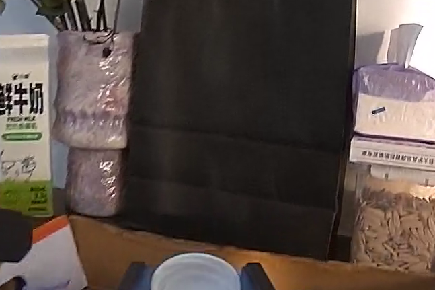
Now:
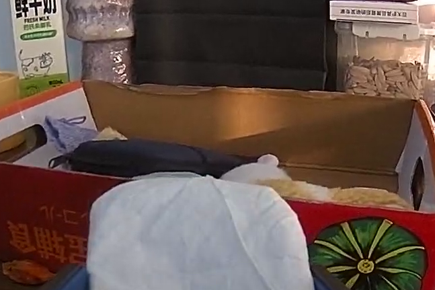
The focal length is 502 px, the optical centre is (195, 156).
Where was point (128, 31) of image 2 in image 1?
[120, 142]
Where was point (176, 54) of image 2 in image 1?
[172, 174]
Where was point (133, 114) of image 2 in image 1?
[128, 267]
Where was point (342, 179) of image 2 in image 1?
out of view
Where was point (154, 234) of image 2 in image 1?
out of view
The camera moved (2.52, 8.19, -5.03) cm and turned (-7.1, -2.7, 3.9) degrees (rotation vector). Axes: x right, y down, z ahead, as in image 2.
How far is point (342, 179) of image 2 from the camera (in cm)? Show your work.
Same point in image 1: out of view, so can't triangulate
Depth by eye ≈ 41.2 cm
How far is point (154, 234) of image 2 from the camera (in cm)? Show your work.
Same point in image 1: out of view, so can't triangulate
Depth by eye ≈ 14.3 cm
